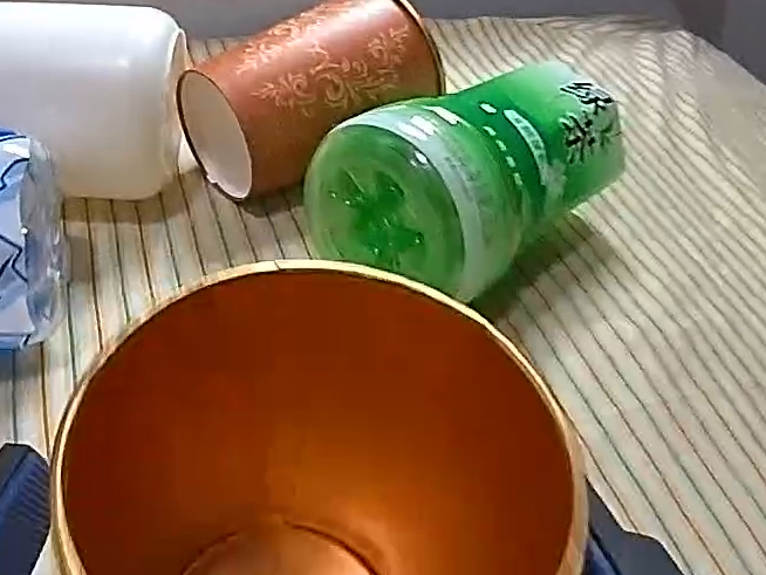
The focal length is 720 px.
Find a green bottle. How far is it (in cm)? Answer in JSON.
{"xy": [433, 192], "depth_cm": 18.9}
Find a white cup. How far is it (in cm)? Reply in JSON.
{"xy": [75, 76], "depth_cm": 22.5}
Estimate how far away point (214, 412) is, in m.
0.13
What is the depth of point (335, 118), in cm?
25.1
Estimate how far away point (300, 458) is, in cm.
13.9
